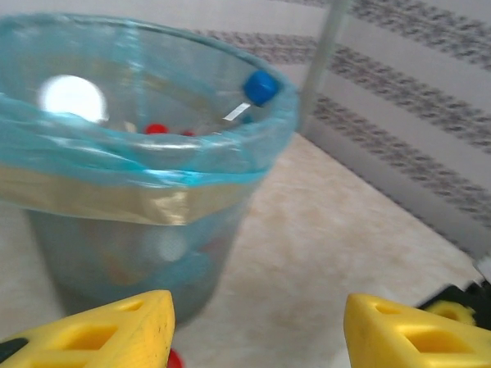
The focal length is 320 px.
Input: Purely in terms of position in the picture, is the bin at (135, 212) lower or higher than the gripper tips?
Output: Higher.
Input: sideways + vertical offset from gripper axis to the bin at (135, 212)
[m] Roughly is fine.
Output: 0.08 m to the left, then 0.03 m down.
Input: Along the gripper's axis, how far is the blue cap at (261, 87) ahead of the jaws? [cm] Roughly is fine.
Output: About 26 cm.
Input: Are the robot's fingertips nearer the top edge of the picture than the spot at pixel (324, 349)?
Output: Yes.
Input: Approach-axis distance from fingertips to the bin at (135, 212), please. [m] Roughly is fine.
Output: About 0.10 m.
